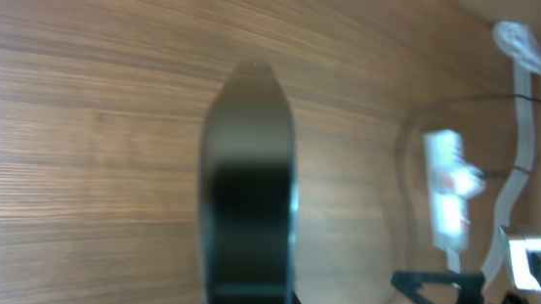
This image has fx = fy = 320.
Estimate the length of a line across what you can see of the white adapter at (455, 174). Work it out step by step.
True size ≈ 20.9 cm
Edge pixels: (451, 130), (462, 250)
Size in the image = √((462 − 451)² + (250 − 130)²) = 121 px
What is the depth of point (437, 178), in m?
0.535
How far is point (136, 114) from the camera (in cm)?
30.7
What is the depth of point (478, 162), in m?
0.609
